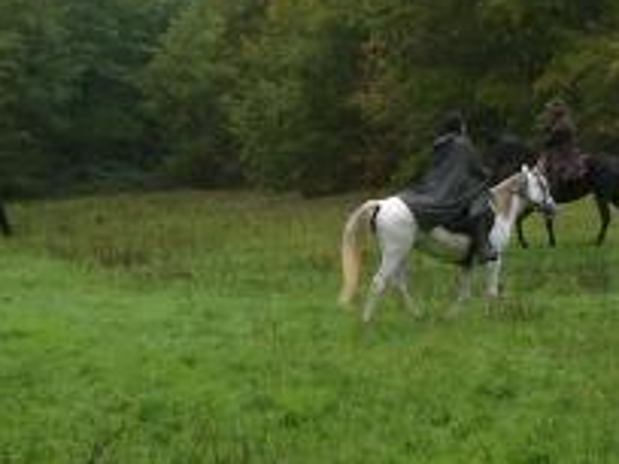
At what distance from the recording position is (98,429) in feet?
37.1

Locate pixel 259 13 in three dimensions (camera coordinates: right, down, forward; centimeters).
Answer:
(-161, -702, 5533)

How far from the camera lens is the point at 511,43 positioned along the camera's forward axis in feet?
139

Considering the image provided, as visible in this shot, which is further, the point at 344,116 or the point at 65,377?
the point at 344,116

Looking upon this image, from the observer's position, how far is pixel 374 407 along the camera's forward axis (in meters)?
11.9

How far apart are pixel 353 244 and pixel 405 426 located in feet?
16.9

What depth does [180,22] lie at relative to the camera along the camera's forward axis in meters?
61.9

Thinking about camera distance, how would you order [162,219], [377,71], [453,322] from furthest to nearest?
1. [377,71]
2. [162,219]
3. [453,322]

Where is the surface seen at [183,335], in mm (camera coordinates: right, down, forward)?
(-1153, 945, 15718)

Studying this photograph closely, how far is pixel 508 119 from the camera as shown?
141 ft

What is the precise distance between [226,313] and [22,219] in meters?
25.9

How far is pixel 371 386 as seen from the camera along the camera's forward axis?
41.5 ft

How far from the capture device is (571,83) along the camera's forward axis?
133ft

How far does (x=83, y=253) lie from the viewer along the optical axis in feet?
92.3

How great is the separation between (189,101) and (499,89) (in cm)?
2284

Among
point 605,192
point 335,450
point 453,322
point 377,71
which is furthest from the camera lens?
point 377,71

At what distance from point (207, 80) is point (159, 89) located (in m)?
3.53

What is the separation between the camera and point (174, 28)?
62.1 metres

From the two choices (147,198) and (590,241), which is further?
(147,198)

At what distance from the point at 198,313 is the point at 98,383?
4443mm

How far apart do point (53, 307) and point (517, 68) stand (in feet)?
84.5

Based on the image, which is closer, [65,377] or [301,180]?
[65,377]

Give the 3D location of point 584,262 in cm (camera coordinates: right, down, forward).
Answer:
(355, 39, 2221)
